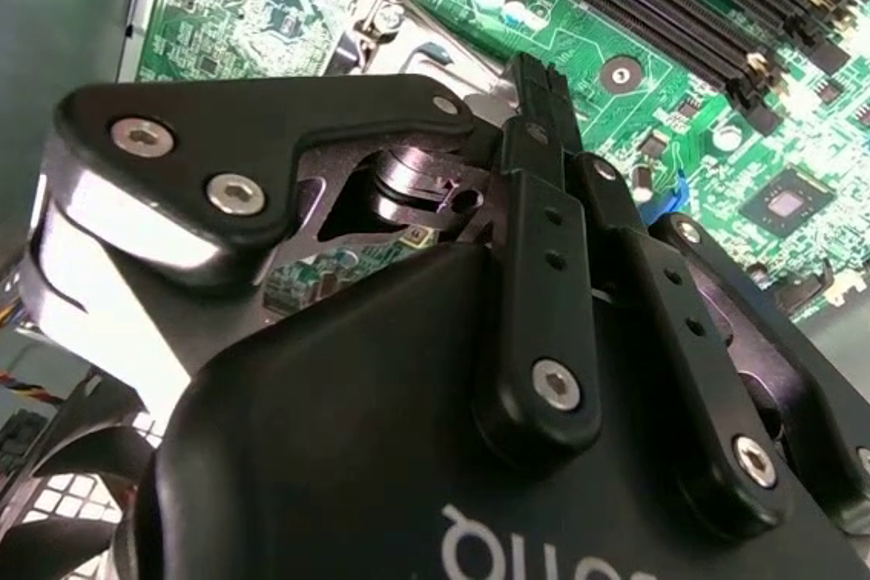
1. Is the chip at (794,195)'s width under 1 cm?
nope
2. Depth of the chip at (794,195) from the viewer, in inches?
I'd estimate 7.7 in.
